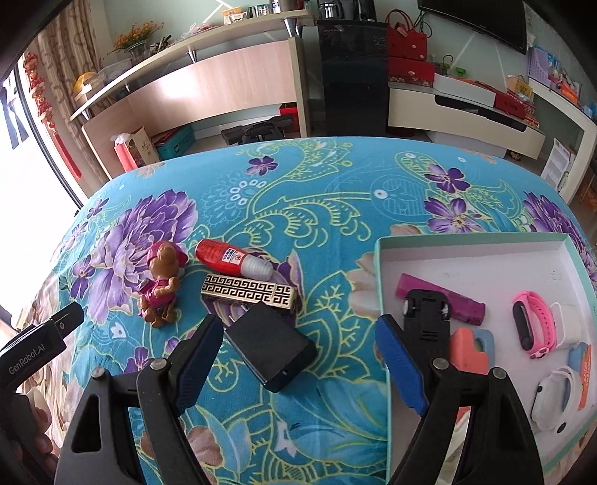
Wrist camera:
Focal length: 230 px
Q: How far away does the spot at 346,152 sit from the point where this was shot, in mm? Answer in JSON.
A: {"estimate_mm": 284}
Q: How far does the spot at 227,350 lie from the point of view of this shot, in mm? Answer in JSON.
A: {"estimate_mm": 160}
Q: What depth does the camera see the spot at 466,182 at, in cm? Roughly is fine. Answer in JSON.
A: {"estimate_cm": 23}
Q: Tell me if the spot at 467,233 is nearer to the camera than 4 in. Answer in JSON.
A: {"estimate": false}
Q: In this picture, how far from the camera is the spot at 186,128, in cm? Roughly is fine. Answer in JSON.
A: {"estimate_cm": 134}
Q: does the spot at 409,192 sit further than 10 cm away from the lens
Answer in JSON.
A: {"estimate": true}
